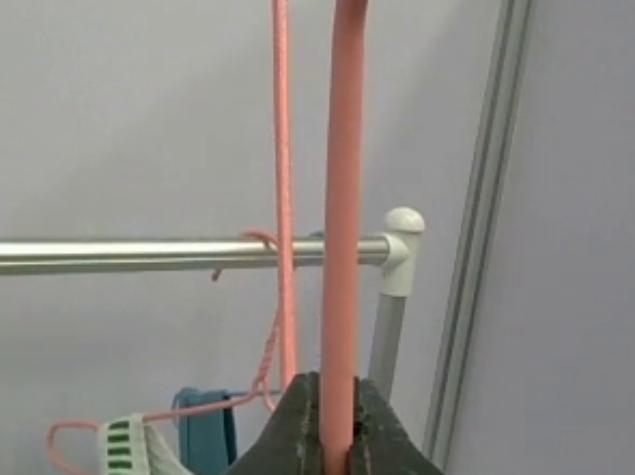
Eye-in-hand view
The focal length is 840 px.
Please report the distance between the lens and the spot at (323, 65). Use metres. 0.832 metres
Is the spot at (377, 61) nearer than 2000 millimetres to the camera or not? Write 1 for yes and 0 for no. 1
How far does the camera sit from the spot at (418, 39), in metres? 0.929 metres
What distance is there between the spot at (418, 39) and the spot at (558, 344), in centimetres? 38.1 centimetres
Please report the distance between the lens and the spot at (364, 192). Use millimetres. 919 millimetres
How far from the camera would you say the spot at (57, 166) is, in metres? 0.675 metres
